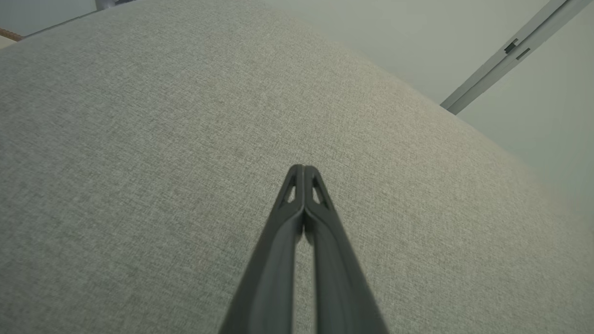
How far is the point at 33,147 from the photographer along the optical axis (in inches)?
4.92

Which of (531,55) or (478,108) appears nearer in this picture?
(531,55)

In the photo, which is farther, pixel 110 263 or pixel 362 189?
pixel 362 189

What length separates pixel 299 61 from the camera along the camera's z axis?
0.925ft

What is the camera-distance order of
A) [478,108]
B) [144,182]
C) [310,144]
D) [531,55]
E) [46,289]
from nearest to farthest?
[46,289] < [144,182] < [310,144] < [531,55] < [478,108]

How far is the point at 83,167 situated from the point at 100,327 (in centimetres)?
8.5

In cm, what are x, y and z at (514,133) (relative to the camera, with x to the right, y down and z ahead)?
(64.6, -9.9, 68.6)

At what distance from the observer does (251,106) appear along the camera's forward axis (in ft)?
0.671

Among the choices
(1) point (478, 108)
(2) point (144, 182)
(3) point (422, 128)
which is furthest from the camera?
(1) point (478, 108)

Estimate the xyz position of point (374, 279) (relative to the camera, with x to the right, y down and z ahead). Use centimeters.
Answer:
(5.3, 7.8, 16.5)

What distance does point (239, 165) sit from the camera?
0.169 m

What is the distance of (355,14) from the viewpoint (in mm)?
578

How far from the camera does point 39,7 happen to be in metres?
0.444

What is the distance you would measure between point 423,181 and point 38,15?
2.575 ft

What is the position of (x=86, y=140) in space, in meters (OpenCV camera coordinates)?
(-0.128, -0.016, 0.138)

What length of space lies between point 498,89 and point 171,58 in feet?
2.598

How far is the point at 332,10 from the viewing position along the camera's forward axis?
0.584 metres

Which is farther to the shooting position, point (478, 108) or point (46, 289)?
point (478, 108)

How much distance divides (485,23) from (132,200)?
750 mm

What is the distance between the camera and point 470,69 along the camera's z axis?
607 millimetres

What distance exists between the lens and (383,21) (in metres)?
0.575

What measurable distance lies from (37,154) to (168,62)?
4.62 inches

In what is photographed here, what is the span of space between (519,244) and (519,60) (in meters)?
0.559
